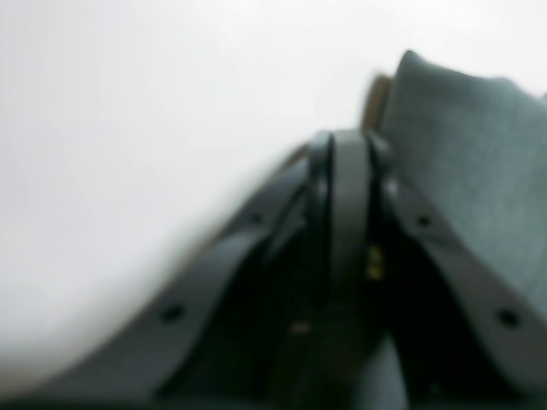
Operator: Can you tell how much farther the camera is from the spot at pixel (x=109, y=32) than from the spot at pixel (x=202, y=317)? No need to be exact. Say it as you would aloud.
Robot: thirty millimetres
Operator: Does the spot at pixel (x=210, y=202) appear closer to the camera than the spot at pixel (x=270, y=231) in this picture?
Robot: no
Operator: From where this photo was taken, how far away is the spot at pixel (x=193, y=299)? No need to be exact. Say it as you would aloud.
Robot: seventy-one millimetres
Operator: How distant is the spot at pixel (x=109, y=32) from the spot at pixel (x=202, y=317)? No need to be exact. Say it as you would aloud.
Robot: sixty-seven millimetres
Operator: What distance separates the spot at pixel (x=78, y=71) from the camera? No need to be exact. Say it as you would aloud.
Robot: ninety-eight millimetres
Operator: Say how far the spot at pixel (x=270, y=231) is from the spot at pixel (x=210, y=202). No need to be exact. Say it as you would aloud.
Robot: thirty-two millimetres
